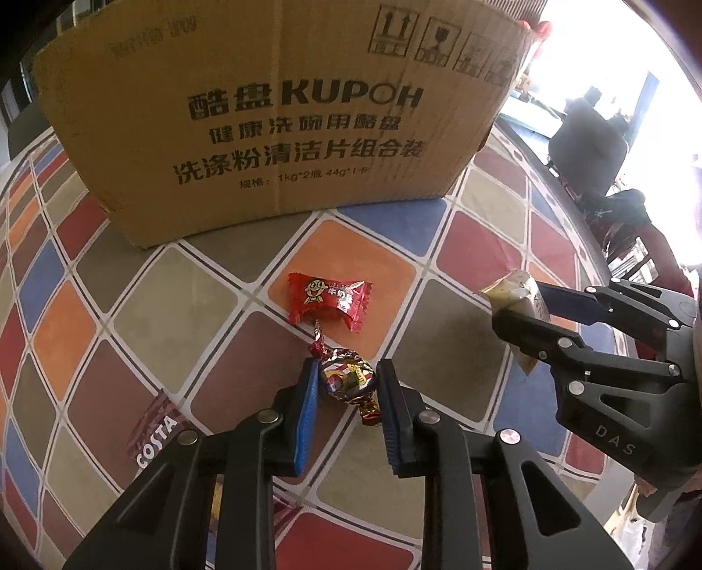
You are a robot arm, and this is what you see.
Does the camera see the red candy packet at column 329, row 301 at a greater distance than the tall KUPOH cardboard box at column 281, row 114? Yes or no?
Yes.

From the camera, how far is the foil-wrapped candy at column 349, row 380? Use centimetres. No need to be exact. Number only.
11

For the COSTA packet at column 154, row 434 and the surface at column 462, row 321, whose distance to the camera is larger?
surface at column 462, row 321

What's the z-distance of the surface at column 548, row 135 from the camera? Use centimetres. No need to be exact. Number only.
196

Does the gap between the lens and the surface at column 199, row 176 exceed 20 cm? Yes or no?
No.

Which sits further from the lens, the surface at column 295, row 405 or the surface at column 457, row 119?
surface at column 457, row 119

